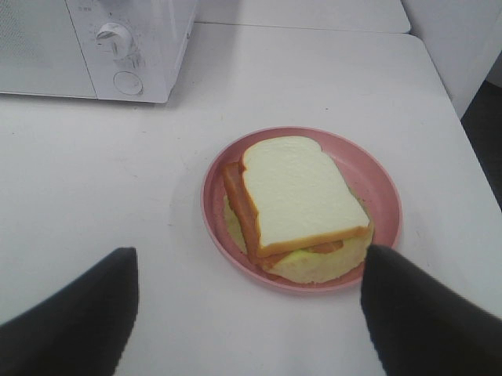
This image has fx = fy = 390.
If the round door button near (128, 82) is nudged a bit to the right in the camera view, does the horizontal gap between it and the sandwich shrink?
1) yes
2) no
1
Starting your eye at the sandwich in the image and moving it to the round door button near (128, 82), does your gaze move left or right?
1) left
2) right
1
Standing equally far from each, which of the round door button near (128, 82) or the sandwich would call for the longer focal length to fill the shot?
1) the sandwich
2) the round door button
2
Using the usual image convention with the origin at the top-left corner, which has a greater row index: the round door button near (128, 82) or the sandwich?
1) the round door button
2) the sandwich
2
In pixel coordinates with the origin at the top-left and y increasing downward, which has the larger y value: the round door button near (128, 82) or the sandwich?
1) the sandwich
2) the round door button
1
Should the robot plan a narrower path for the round door button near (128, 82) than for the sandwich?
1) yes
2) no
1
